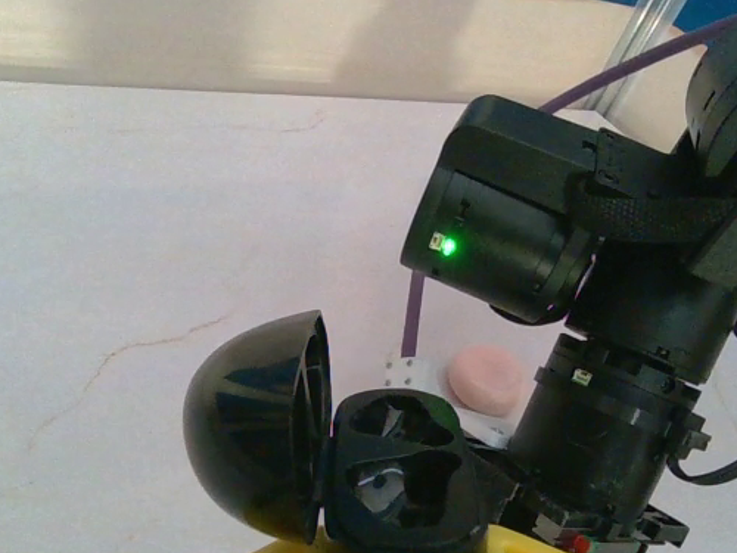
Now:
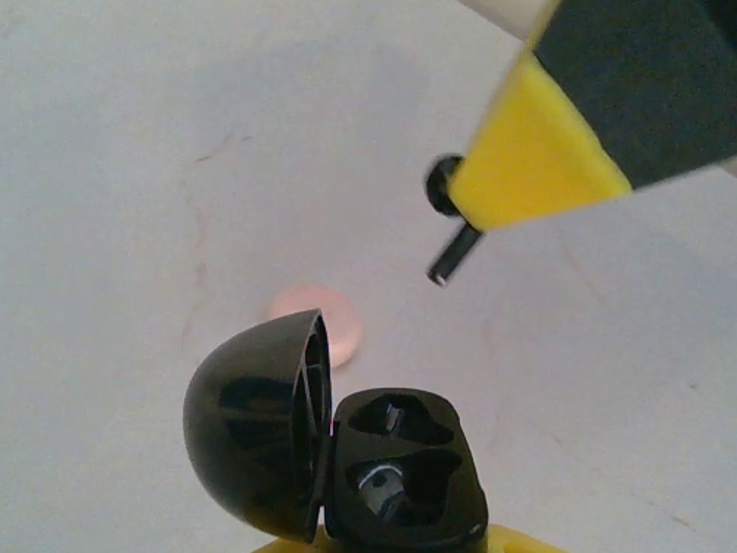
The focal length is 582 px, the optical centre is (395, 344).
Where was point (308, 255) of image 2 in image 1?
[492, 328]
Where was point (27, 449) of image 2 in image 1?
hidden
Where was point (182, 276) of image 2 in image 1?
[395, 316]
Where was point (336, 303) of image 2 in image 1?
[509, 366]
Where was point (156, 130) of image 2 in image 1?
[399, 211]
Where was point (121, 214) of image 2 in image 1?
[362, 262]
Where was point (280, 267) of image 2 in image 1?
[468, 331]
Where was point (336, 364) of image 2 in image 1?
[497, 412]
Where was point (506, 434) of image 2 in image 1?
hidden
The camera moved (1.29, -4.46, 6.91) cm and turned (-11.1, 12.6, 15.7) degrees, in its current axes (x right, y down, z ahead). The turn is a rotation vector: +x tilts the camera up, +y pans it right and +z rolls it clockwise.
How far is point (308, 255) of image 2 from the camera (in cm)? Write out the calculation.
Match in image 1: (492, 328)
Lens distortion: small
Without the rotation = (492, 328) rotated by (11.1, -12.6, -15.7) degrees = (341, 206)
Parallax in y = 206 - 255 = -49 px
Pixels from centre = 206 - 344 = -138 px
Depth = (focal length * move down - pixels from centre * move ahead) / parallax = (582 * (-4.46) - (-138) * 6.91) / (-49) = (-2595.72 - (-953.58)) / (-49) = -1642.14 / (-49) = 33.5 cm
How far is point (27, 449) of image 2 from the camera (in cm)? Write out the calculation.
Match in image 1: hidden, so can't triangulate
Depth: about 22.9 cm
